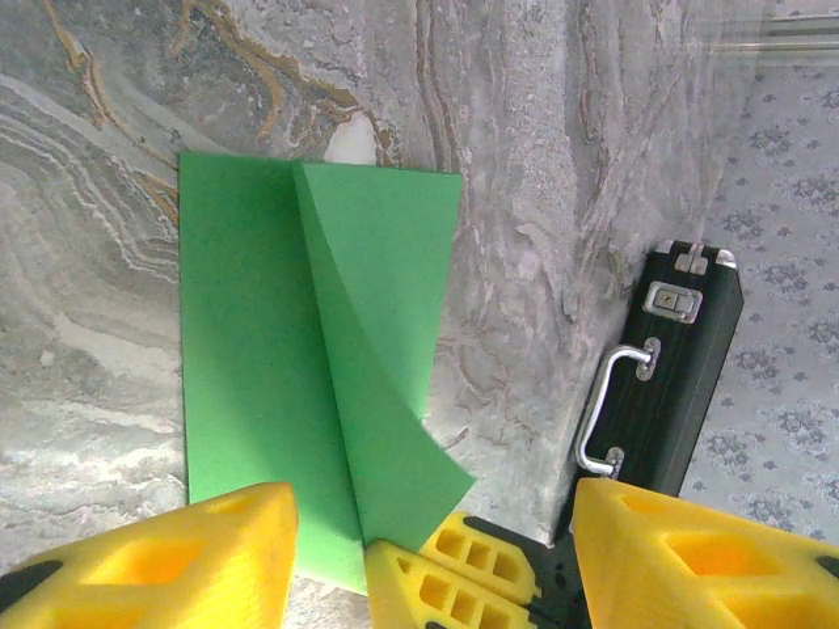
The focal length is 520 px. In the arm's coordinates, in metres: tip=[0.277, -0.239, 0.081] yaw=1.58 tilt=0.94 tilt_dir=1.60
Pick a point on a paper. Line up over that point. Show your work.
Paper: at (256, 354)
Going straight down, the gripper lands at: (219, 390)
Error right in the picture ~ 0.012 m
Error up in the picture ~ 0.006 m
Picture right, in the arm's axes = (cos(yaw), sin(yaw)) = (cos(1.58), sin(1.58)) = (-0.009, 1.000)
Picture up, in the arm's axes = (-sin(yaw), cos(yaw)) = (-1.000, -0.009)
Move = error right * picture right + error up * picture up = 0.012 * (-0.009, 1.000) + 0.006 * (-1.000, -0.009) = (-0.006, 0.012) m
Target = tip + move = (0.277, -0.239) + (-0.006, 0.012) = (0.271, -0.227) m
Distance to move = sqrt((-0.006)**2 + 0.012**2) = 0.013 m
Lined up already (within 0.02 m)? 0.013 < 0.02, so yes
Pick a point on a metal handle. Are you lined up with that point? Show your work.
Metal handle: at (601, 397)
Going straight down, the gripper lands at: (219, 390)
Error right in the picture ~ 0.297 m
Error up in the picture ~ -0.158 m
Picture right, in the arm's axes = (cos(yaw), sin(yaw)) = (cos(1.58), sin(1.58)) = (-0.009, 1.000)
Picture up, in the arm's axes = (-sin(yaw), cos(yaw)) = (-1.000, -0.009)
Move = error right * picture right + error up * picture up = 0.297 * (-0.009, 1.000) + (-0.158) * (-1.000, -0.009) = (0.155, 0.298) m
Target = tip + move = (0.277, -0.239) + (0.155, 0.298) = (0.432, 0.059) m
Distance to move = sqrt(0.155**2 + 0.298**2) = 0.336 m
Lined up (within 0.02 m)? 0.336 >= 0.02, so no
